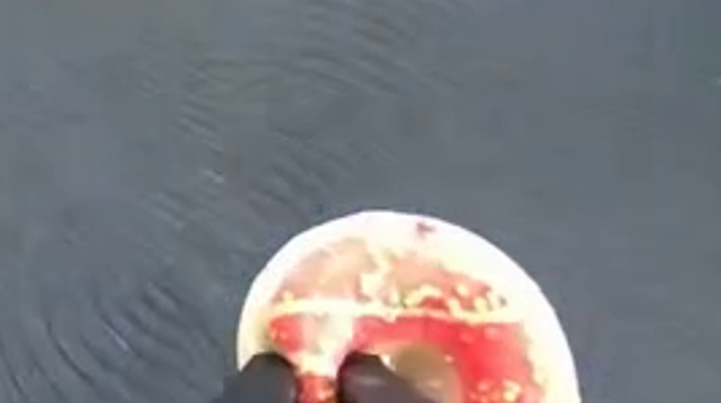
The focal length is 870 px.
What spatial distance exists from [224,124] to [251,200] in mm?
21

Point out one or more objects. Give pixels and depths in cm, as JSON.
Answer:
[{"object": "red donut", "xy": [421, 398], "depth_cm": 9.1}]

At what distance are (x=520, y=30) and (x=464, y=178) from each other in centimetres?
4.5

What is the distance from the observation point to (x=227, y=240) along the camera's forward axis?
182mm

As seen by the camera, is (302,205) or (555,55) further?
(555,55)

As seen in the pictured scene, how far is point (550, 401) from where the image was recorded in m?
0.11

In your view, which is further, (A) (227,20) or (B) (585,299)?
(A) (227,20)

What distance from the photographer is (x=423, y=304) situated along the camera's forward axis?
4.36 inches

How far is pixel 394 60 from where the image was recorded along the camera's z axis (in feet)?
0.69

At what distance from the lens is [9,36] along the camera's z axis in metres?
0.21

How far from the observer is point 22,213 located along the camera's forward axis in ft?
0.60

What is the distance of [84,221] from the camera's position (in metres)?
0.18

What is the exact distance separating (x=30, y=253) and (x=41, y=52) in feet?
0.19

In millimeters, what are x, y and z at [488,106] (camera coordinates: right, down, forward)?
(28, -21, 203)

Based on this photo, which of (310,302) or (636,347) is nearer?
(310,302)

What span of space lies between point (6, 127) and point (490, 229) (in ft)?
0.36

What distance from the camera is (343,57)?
0.21 metres

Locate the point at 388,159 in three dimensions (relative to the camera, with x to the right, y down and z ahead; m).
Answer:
(0.005, -0.009, 0.195)
